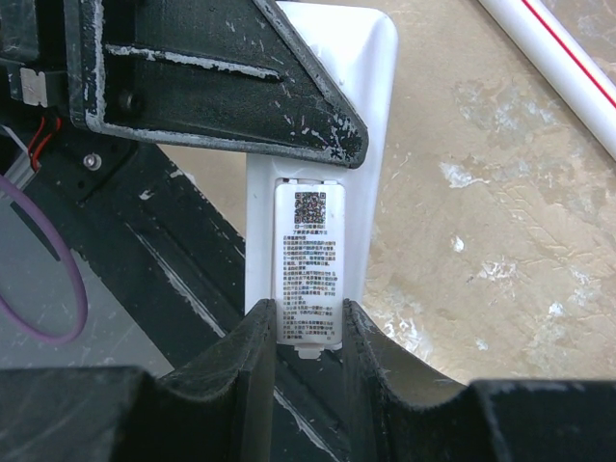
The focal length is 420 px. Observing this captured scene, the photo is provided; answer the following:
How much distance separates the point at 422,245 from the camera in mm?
290

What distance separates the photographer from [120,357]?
330 mm

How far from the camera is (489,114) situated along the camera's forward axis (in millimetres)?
283

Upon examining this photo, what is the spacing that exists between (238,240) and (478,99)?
0.197 metres

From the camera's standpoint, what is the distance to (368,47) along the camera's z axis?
12.9 centimetres

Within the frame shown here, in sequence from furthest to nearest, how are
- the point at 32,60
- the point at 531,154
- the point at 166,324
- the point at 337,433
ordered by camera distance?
1. the point at 166,324
2. the point at 337,433
3. the point at 531,154
4. the point at 32,60

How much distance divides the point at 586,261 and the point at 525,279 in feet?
0.131

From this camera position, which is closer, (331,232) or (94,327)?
(331,232)

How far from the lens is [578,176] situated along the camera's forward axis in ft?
0.893

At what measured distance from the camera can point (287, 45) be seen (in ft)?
0.396

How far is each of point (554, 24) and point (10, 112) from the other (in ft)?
1.247

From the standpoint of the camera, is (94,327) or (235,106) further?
(94,327)

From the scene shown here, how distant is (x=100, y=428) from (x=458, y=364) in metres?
0.290

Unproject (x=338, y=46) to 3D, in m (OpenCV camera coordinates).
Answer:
(0.010, -0.056, 0.129)

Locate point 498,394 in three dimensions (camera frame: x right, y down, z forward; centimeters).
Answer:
(1.5, 1.3, 3.3)

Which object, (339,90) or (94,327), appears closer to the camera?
(339,90)

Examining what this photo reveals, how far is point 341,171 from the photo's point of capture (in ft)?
0.483

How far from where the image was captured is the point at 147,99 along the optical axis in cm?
12.8

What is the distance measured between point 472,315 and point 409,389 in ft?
0.774

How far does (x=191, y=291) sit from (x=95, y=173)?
0.397ft

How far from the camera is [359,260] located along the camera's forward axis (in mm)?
153

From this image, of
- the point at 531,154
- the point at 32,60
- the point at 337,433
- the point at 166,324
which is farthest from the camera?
the point at 166,324

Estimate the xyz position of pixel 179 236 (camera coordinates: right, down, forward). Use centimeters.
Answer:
(-9.8, 0.5, 32.4)
